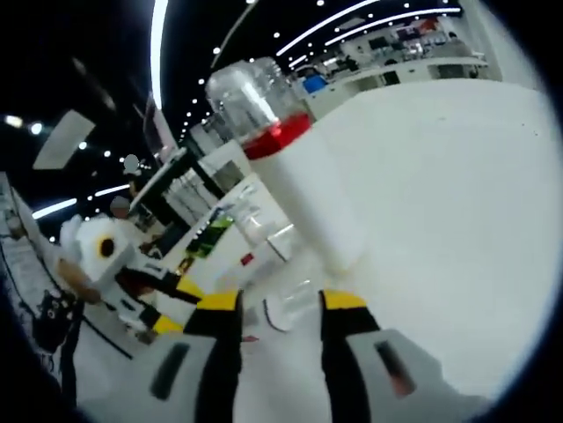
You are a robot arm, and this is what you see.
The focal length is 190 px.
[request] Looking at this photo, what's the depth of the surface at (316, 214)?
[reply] It's about 111 millimeters away.
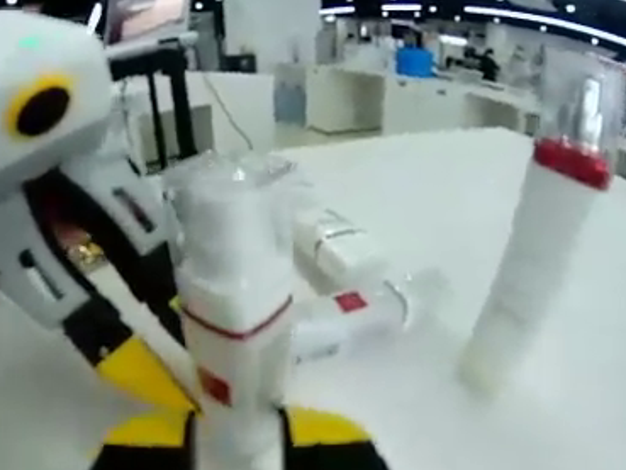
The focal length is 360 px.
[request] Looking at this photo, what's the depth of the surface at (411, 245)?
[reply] It's about 301 millimeters away.
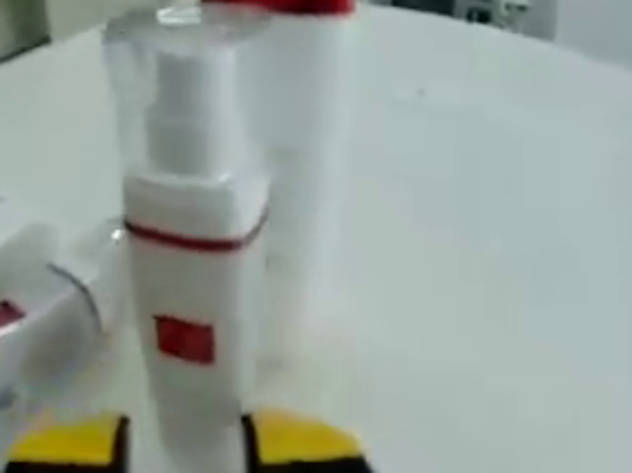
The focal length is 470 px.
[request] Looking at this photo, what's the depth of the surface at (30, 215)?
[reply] It's about 173 millimeters away.
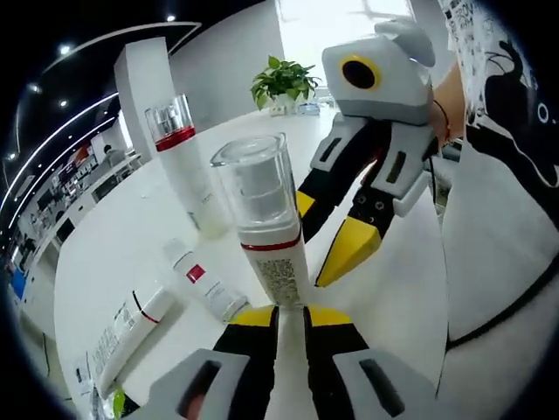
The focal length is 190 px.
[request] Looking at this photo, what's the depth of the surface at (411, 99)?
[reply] It's about 76 millimeters away.
